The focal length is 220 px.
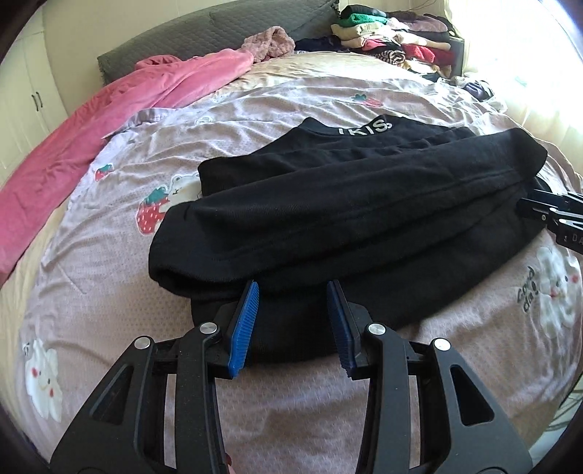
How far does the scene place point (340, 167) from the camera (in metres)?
0.150

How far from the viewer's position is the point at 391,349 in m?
0.062

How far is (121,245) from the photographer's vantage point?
0.639ft

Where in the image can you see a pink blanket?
(91, 123)

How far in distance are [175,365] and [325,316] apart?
0.084 metres

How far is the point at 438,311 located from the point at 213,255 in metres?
0.142

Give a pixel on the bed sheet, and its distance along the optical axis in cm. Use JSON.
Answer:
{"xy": [109, 291], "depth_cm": 15.9}

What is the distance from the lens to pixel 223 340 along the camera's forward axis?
0.237 feet

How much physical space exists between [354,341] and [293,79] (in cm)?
77.6

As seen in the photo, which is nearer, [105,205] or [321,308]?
[321,308]

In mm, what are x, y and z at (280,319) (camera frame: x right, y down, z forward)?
(-6, 49, 119)

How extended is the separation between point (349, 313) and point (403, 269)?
65 millimetres

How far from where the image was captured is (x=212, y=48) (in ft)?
4.198

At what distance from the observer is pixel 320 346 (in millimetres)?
114

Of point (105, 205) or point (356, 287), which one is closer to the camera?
point (356, 287)

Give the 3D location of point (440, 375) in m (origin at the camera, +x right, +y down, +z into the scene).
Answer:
(0.047, 0.045, 0.048)

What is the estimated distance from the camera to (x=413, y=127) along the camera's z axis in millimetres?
271

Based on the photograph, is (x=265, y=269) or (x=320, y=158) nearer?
(x=265, y=269)

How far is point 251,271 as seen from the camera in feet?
0.388
